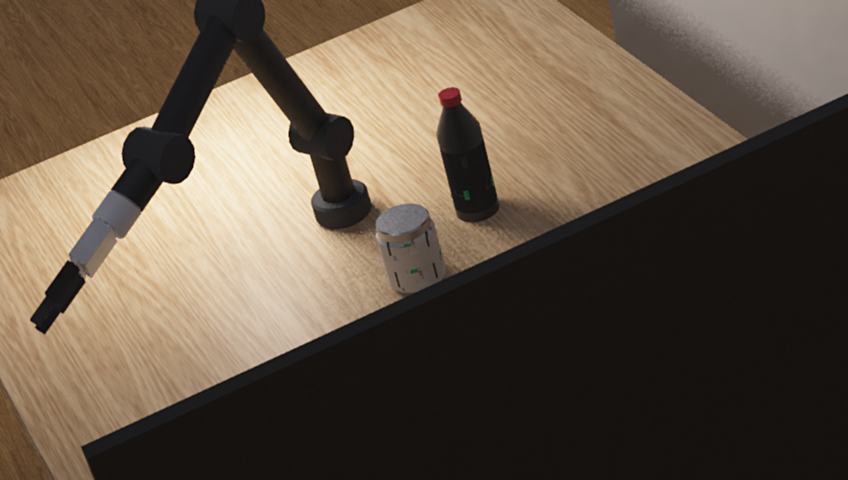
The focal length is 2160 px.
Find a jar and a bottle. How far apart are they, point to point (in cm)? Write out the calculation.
Jar: pixel (409, 248), depth ≈ 279.9 cm
Bottle: pixel (465, 160), depth ≈ 289.8 cm
Difference in the image plane ≈ 13.9 cm
Depth difference = 289.8 - 279.9 = 9.9 cm
Total distance = sqrt(difference in the image plane^2 + depth difference^2) = sqrt(13.9^2 + 9.9^2) = 17.1 cm
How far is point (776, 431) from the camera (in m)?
2.16
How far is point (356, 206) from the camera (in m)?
3.00
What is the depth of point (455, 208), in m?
2.96
